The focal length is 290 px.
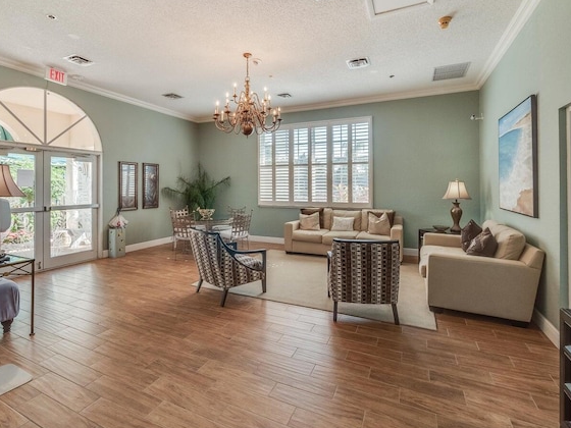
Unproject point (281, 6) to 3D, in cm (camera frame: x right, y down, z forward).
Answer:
(-4, -221, 305)

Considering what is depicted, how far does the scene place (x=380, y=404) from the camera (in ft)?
6.42

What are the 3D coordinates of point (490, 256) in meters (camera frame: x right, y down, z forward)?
(2.29, 0.47, 3.36)

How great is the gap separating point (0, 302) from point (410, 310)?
416cm

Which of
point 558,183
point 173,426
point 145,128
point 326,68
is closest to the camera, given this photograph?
point 173,426

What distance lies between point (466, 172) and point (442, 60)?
7.76 ft

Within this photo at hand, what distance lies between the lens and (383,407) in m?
1.93

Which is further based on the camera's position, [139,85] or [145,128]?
[145,128]

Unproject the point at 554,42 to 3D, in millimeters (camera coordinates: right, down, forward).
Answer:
(2405, -1544, 2627)

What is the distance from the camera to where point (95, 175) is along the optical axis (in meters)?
5.80

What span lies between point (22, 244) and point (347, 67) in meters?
6.03

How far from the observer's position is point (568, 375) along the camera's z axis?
1.20 m

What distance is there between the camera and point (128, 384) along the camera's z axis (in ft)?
6.97

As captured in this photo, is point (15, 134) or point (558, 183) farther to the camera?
point (15, 134)

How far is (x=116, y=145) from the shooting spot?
609 cm

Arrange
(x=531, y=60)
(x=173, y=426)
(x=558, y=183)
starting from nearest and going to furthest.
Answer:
(x=173, y=426) → (x=558, y=183) → (x=531, y=60)

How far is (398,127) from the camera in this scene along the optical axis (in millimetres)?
6269

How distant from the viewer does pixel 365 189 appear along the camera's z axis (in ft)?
21.7

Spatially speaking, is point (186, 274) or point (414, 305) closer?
point (414, 305)

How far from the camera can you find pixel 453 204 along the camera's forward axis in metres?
5.96

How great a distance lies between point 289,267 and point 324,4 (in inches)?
153

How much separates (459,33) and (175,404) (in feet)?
16.0

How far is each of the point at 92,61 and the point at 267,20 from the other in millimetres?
2977
